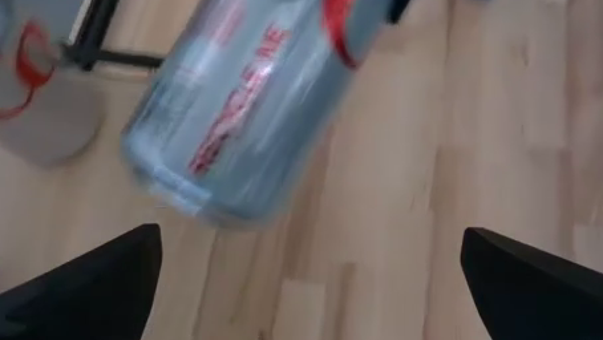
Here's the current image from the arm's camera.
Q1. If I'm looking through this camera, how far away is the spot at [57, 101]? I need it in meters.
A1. around 0.230 m

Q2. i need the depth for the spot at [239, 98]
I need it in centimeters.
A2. around 13.2 cm

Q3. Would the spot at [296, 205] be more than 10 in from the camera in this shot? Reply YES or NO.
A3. YES

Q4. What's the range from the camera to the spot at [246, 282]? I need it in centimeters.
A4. around 40.1 cm

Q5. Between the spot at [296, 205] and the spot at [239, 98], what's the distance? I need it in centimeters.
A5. around 30.1 cm

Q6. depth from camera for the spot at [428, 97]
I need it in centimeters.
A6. around 47.4 cm

